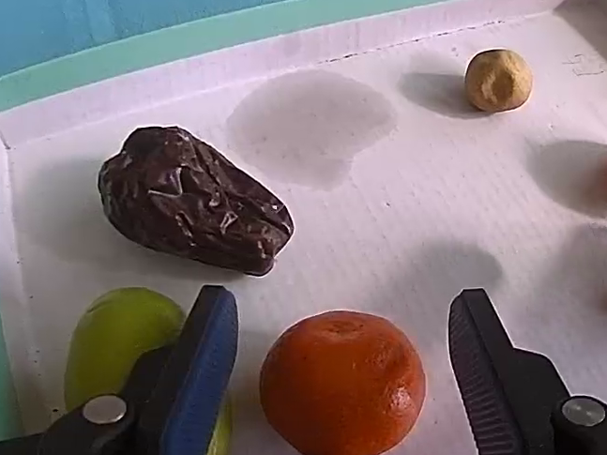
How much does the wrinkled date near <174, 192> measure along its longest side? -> 52 mm
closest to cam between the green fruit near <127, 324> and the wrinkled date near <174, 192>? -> The green fruit
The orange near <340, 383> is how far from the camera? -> 119 mm
